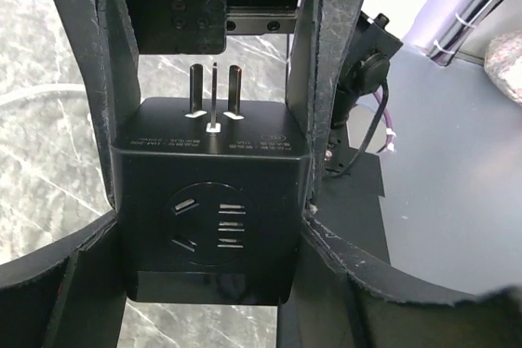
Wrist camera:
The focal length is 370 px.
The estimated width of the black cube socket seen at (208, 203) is 5.7 centimetres.
